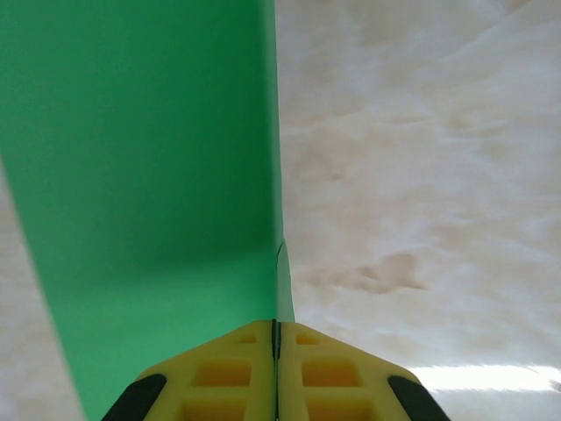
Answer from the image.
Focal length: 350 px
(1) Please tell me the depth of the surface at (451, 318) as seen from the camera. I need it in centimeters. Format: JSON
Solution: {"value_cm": 23.3}
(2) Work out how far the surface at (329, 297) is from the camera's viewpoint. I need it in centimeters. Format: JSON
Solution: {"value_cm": 24.8}
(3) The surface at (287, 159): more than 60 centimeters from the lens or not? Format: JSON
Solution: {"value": false}
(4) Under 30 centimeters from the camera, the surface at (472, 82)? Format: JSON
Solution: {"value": true}
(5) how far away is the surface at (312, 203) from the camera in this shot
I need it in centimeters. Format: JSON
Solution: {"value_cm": 24.6}
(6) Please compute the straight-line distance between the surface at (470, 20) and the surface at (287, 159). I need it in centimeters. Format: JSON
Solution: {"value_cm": 14.8}
